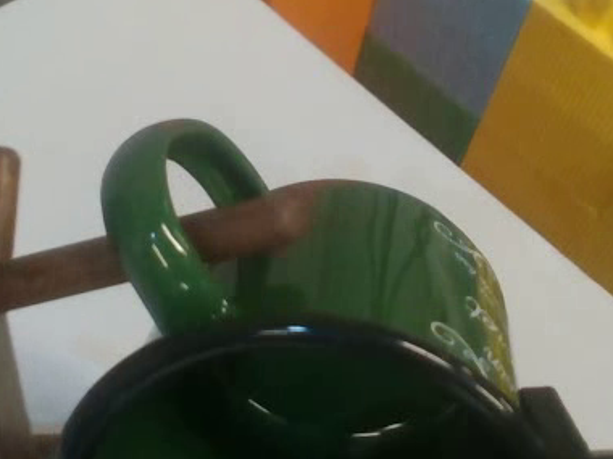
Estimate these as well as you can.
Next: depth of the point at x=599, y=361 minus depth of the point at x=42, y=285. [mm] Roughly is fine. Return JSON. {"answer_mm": 340}
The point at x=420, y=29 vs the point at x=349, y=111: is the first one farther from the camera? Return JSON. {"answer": true}
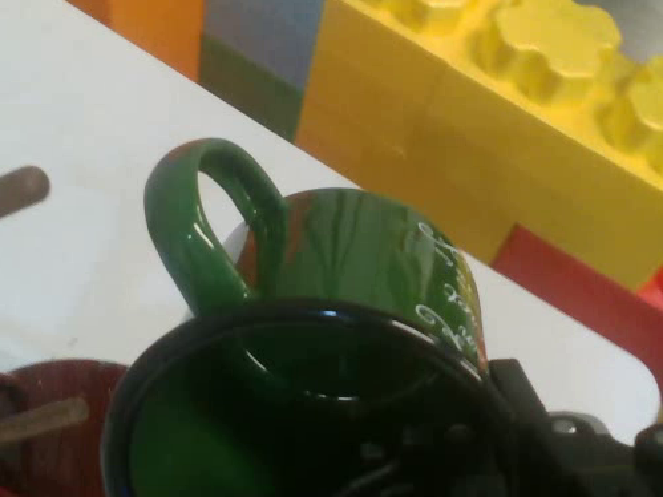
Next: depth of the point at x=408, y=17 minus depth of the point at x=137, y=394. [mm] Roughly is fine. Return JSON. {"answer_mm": 728}
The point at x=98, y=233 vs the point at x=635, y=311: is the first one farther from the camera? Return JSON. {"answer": false}
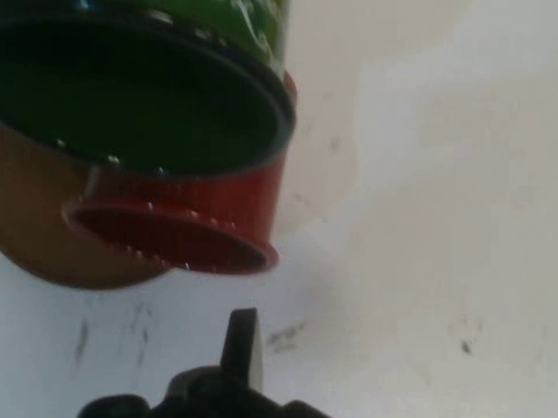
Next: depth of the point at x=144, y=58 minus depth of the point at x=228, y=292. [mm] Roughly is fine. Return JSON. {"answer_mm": -201}
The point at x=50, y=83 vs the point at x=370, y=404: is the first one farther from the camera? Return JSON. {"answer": false}
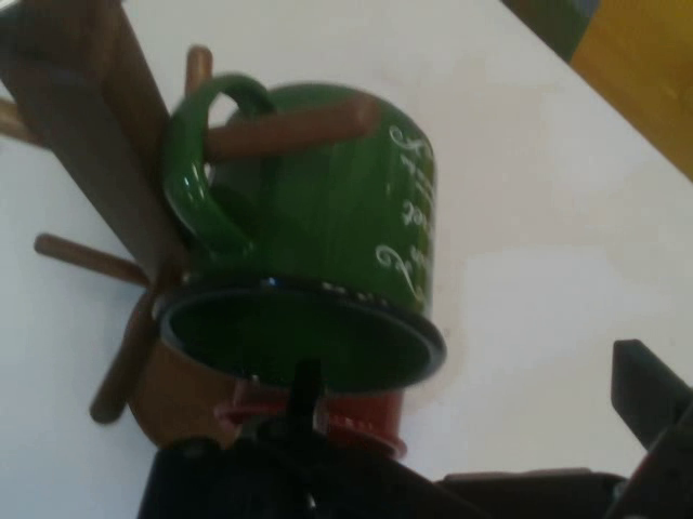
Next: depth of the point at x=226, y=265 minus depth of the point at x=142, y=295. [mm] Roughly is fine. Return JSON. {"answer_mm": -256}
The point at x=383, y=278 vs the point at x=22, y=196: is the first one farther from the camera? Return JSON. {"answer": false}
